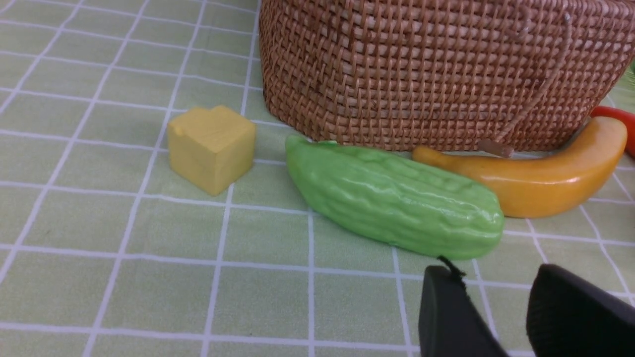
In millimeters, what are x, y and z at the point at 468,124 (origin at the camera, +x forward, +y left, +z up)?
(306, -101, 40)

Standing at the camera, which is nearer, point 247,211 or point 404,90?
point 247,211

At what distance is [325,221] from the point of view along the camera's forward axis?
0.260m

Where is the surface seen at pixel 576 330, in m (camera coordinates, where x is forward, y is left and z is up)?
(0.098, -0.056, -0.032)

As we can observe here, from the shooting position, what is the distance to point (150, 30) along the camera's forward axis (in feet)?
1.181

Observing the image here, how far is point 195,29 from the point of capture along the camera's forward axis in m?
0.374

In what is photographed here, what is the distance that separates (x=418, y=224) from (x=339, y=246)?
46 mm

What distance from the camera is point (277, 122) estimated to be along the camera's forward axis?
312mm

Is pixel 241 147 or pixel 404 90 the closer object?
pixel 241 147

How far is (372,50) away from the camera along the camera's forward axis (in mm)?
253

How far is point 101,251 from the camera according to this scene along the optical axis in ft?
0.723

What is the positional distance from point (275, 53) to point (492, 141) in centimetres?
15.9

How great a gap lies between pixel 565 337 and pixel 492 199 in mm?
148

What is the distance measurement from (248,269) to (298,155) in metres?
0.068

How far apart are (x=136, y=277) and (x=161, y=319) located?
0.025 meters

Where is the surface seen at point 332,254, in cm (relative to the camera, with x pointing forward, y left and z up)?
(24.5, -0.7, -3.9)

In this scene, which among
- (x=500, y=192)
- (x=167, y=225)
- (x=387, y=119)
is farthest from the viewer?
(x=387, y=119)

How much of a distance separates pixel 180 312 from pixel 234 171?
0.085 meters

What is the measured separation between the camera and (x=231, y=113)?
256mm

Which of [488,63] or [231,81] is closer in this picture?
[488,63]

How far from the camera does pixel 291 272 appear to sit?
232mm

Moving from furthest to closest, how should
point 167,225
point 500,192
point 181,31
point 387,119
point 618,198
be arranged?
1. point 181,31
2. point 618,198
3. point 387,119
4. point 500,192
5. point 167,225

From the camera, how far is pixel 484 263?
26.3 cm
